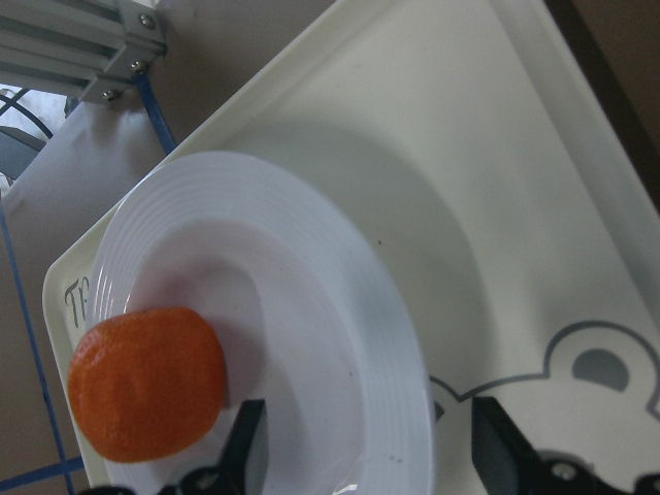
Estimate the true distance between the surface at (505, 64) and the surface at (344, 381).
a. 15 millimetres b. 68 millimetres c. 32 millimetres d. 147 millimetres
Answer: d. 147 millimetres
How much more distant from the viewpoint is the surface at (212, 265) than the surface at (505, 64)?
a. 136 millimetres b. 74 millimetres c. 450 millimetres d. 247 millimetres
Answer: b. 74 millimetres
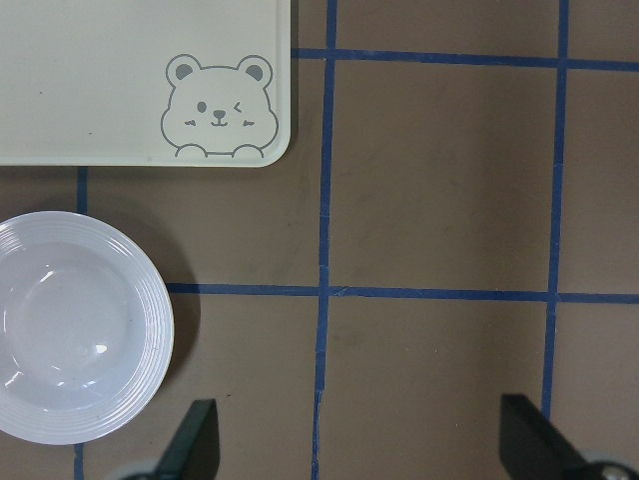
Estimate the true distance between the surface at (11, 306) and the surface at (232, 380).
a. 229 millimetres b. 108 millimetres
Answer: a. 229 millimetres
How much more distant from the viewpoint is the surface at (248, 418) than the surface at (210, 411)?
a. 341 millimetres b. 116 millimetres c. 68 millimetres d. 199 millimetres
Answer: a. 341 millimetres
